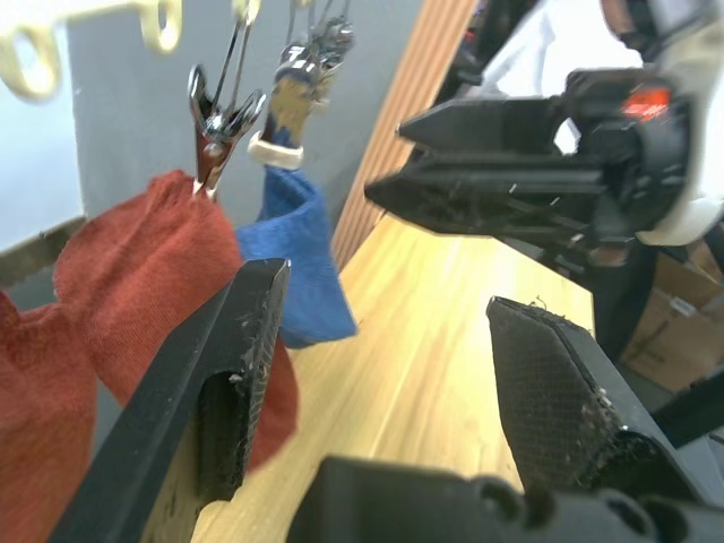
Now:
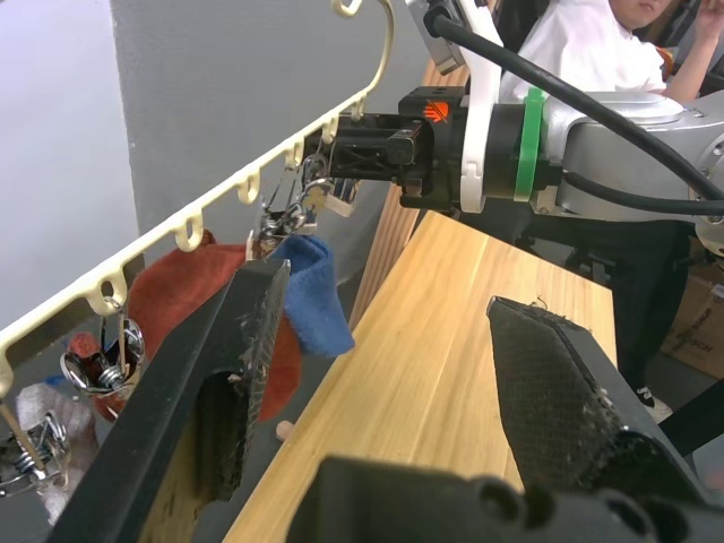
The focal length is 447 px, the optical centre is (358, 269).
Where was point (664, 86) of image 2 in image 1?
hidden
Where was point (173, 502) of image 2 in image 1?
on the gripper
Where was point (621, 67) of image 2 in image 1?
hidden
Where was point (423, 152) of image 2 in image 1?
moved
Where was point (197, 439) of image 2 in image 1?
on the gripper
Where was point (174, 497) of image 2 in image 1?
on the gripper
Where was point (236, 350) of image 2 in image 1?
on the gripper
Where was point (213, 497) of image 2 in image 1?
on the gripper
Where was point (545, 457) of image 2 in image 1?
on the gripper
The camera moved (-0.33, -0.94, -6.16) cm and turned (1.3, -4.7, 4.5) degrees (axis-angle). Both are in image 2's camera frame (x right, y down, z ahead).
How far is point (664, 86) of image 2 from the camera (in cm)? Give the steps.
Same point in image 1: hidden, so can't triangulate
Depth ~ 104.9 cm
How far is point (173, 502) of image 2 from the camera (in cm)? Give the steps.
Same point in image 1: it moves with the camera, so can't triangulate
Depth ~ 6.0 cm
